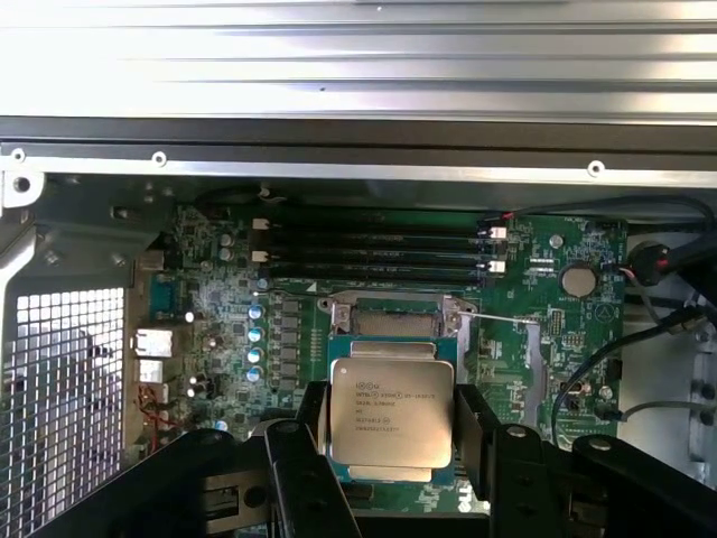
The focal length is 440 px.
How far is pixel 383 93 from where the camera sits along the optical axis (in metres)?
0.313

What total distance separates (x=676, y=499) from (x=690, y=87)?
0.323m

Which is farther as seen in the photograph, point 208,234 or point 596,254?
point 208,234

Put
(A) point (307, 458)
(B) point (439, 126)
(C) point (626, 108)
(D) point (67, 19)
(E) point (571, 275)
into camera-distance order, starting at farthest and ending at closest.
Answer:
(D) point (67, 19), (C) point (626, 108), (E) point (571, 275), (B) point (439, 126), (A) point (307, 458)

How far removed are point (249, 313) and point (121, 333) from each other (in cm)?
7.7

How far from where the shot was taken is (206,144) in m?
0.144

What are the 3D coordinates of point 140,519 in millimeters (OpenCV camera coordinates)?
(-37, 42, 75)

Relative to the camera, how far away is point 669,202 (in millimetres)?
199

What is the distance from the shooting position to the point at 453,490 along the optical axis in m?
0.290

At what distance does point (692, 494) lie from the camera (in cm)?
7.8

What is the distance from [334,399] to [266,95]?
256 millimetres

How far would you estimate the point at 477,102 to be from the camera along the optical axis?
1.009ft

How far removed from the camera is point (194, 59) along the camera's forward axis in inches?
12.71

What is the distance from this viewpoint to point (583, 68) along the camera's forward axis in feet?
0.986

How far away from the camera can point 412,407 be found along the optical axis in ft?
0.445

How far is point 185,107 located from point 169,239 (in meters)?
0.103

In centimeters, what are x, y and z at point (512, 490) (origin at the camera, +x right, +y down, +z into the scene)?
(2.7, 3.8, 7.7)

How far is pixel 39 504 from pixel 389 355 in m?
0.188

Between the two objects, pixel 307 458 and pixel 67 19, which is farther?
pixel 67 19

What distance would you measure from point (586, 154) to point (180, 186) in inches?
7.55

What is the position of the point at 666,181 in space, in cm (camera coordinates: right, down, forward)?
(9.3, -2.8, 13.2)

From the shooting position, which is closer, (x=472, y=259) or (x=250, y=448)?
(x=250, y=448)

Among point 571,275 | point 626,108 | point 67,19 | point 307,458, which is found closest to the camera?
point 307,458
